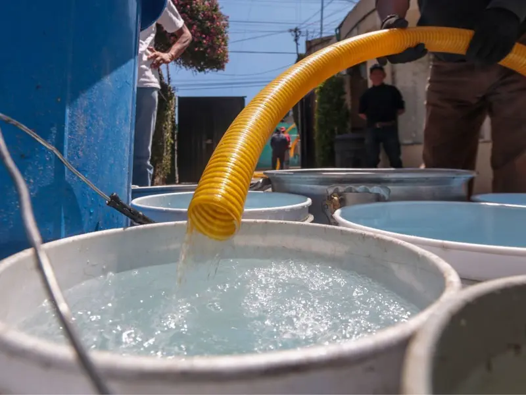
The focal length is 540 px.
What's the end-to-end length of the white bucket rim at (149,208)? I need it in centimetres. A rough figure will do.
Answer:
Roughly 33 centimetres.
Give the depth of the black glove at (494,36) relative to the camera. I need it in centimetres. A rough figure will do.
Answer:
That's 102 centimetres.
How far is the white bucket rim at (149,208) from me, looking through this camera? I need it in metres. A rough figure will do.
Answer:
I'd estimate 0.96 metres.
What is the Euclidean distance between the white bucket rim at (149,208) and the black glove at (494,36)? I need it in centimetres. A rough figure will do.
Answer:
My estimate is 72 centimetres.
